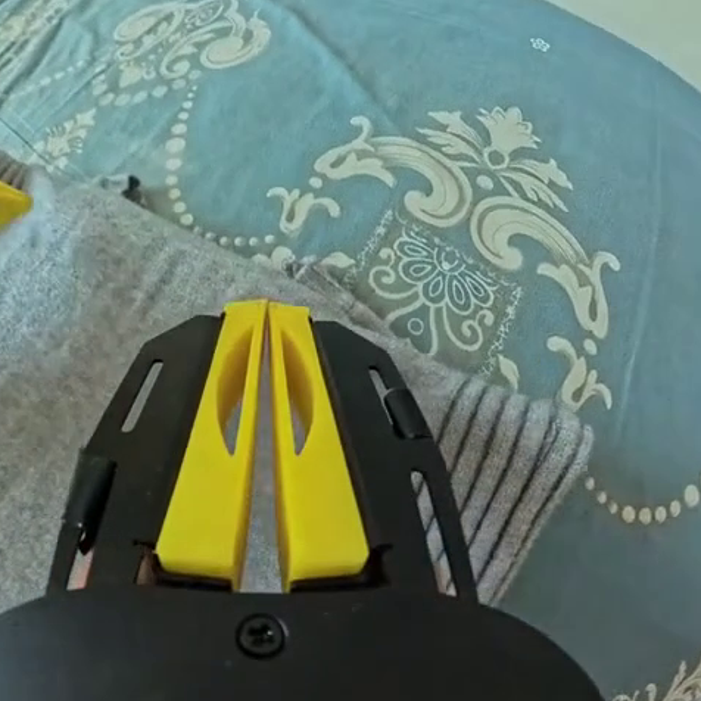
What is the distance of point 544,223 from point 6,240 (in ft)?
1.605

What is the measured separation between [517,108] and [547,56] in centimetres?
12.8

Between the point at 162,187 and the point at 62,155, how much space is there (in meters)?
0.157

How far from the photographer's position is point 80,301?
28.1 centimetres

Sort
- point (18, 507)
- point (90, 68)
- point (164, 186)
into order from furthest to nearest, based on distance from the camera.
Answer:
point (90, 68)
point (164, 186)
point (18, 507)

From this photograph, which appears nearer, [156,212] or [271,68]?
[156,212]

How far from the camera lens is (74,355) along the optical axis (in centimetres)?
26.7

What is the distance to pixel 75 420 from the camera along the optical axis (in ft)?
0.827

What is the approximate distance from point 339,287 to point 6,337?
0.281 meters

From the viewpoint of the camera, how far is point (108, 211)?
0.985 ft

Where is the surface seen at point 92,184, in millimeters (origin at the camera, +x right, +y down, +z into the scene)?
(-243, -159, 320)

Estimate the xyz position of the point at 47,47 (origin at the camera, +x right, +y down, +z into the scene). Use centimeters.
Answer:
(-46.0, -48.6, 42.2)

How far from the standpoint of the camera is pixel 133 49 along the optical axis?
409mm

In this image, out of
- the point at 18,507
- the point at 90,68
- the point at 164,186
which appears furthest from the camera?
the point at 90,68

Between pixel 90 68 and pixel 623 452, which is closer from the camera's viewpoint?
pixel 623 452

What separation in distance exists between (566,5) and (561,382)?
0.577 meters

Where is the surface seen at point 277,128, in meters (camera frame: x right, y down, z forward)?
(-0.064, -0.213, 0.358)

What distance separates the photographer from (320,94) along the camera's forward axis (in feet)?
1.221

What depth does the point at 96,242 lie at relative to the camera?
0.295 m

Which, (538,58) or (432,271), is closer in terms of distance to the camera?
(432,271)

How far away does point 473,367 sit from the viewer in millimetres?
294

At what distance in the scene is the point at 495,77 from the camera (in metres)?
0.388

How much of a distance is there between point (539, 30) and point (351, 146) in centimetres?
35.3
